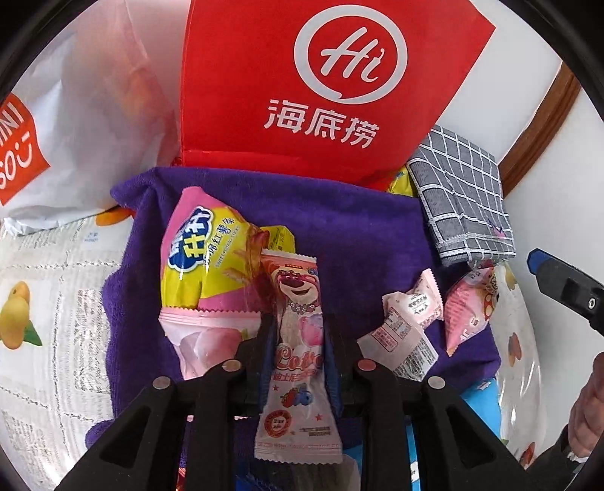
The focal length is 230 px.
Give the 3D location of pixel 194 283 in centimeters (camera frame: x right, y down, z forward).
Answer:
(-5.2, 1.0, 10.8)

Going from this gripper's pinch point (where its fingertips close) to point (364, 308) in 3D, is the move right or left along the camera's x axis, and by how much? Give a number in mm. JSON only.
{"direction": "right", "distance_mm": 56}

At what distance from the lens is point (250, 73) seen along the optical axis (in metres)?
0.114

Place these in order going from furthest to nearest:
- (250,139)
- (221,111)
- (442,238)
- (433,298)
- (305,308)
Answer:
(442,238), (433,298), (250,139), (221,111), (305,308)

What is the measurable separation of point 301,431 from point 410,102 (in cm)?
24.2

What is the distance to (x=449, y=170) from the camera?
280 millimetres

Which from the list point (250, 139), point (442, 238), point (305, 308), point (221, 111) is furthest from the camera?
point (442, 238)

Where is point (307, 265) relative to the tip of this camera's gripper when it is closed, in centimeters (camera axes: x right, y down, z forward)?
(0.6, -3.3, 0.9)

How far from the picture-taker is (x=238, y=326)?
10.7 centimetres

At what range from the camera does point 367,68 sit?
11.7 centimetres

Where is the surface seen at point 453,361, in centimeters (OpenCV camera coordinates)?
(15.8, 10.0, 18.1)

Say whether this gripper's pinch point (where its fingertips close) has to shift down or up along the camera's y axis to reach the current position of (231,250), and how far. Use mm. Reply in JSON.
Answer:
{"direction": "up", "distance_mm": 41}

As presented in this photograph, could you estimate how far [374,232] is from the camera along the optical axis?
235 mm

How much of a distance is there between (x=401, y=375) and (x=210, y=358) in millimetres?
126

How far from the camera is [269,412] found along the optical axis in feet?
0.293

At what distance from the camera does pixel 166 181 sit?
15.5 centimetres

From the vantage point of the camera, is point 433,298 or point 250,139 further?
point 433,298

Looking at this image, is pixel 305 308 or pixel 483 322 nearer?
pixel 305 308

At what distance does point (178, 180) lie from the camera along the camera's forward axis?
6.30 inches

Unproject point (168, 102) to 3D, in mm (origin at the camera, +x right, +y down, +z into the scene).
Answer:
(-121, -151, 153)

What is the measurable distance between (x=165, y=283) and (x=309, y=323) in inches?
3.12

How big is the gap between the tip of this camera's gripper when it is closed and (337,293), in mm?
66

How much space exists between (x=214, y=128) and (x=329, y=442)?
21.3 centimetres

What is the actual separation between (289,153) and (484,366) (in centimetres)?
27.9

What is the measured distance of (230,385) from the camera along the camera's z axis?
0.068 metres

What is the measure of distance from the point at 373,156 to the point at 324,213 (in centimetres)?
7.5

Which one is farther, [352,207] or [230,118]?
[352,207]
